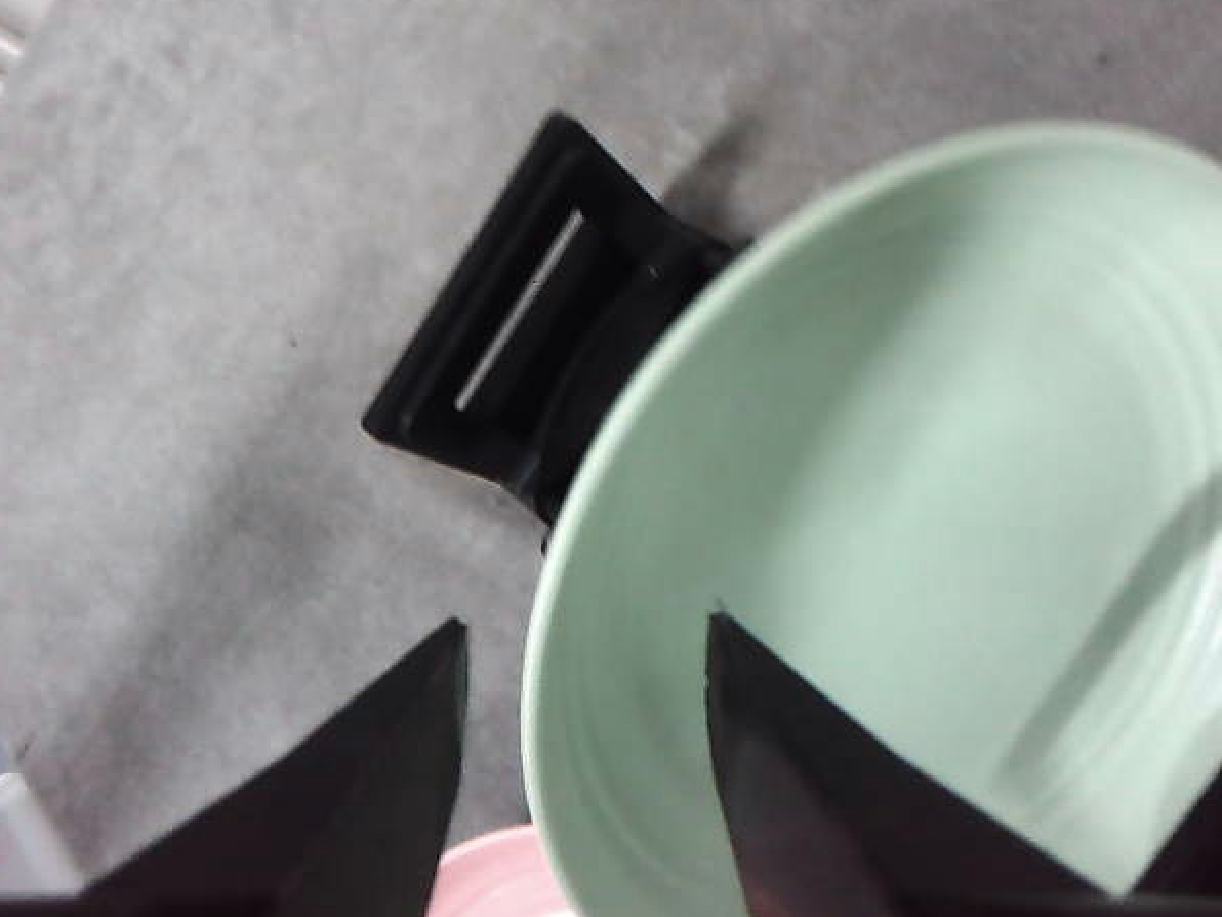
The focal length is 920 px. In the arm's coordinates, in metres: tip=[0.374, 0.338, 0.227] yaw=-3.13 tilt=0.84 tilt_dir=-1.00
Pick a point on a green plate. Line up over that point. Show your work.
Green plate: at (923, 444)
Spot straight below the gripper: (829, 685)
Gap right in the picture ≈ 0.030 m
Gap up in the picture ≈ 0.051 m
Picture right, in the arm's axes = (cos(yaw), sin(yaw)) = (cos(-3.13), sin(-3.13)) = (-1.000, -0.012)
Picture up, in the arm's axes = (-sin(yaw), cos(yaw)) = (0.012, -1.000)
Move = gap right × picture right + gap up × picture up = 0.030 × (-1.000, -0.012) + 0.051 × (0.012, -1.000) = (-0.029, -0.051) m
Target = tip + move = (0.374, 0.338) + (-0.029, -0.051) = (0.345, 0.287) m
Distance to move = √((-0.029)² + (-0.051)²) = 0.059 m
Lined up already (within 0.02 m)? 0.059 ≥ 0.02, so no
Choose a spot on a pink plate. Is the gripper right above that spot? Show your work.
Pink plate: at (495, 879)
Spot straight below the gripper: (829, 685)
Gap right in the picture ≈ -0.129 m
Gap up in the picture ≈ -0.059 m
Picture right, in the arm's axes = (cos(yaw), sin(yaw)) = (cos(-3.13), sin(-3.13)) = (-1.000, -0.012)
Picture up, in the arm's axes = (-sin(yaw), cos(yaw)) = (0.012, -1.000)
Move = gap right × picture right + gap up × picture up = -0.129 × (-1.000, -0.012) + (-0.059) × (0.012, -1.000) = (0.128, 0.061) m
Target = tip + move = (0.374, 0.338) + (0.128, 0.061) = (0.502, 0.399) m
Distance to move = √(0.128² + 0.061²) = 0.142 m
Lined up (within 0.02 m)? 0.142 ≥ 0.02, so no
